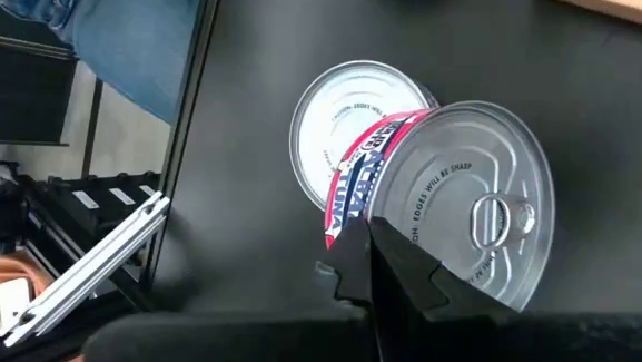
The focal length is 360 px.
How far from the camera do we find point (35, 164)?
302.2 cm

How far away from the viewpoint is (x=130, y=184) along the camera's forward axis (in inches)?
21.21

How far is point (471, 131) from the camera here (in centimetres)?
12.7

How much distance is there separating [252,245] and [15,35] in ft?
9.039

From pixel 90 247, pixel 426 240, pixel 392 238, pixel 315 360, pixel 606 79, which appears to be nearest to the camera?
pixel 315 360

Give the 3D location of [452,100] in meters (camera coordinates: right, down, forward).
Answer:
(0.074, -0.045, 0.201)

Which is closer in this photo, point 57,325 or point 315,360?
point 315,360

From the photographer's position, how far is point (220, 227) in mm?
311

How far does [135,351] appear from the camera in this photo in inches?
1.42

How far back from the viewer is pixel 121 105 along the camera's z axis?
2.255m

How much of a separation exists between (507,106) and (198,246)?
27.2 cm

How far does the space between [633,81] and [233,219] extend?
270 mm

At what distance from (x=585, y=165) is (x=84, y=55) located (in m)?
0.730

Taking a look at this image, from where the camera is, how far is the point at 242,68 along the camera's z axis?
28.2 cm

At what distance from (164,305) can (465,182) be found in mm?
341

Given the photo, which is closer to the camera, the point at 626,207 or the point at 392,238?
the point at 392,238

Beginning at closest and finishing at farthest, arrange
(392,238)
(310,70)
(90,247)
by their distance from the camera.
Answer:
(392,238) < (310,70) < (90,247)

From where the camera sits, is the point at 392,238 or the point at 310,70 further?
the point at 310,70

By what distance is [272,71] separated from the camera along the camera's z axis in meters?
0.267

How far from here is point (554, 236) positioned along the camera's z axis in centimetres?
18.1

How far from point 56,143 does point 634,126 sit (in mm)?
3235

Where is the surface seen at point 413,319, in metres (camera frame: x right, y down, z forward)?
(0.016, 0.024, 0.062)

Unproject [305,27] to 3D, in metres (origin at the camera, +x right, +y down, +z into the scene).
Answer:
(-0.011, -0.107, 0.249)
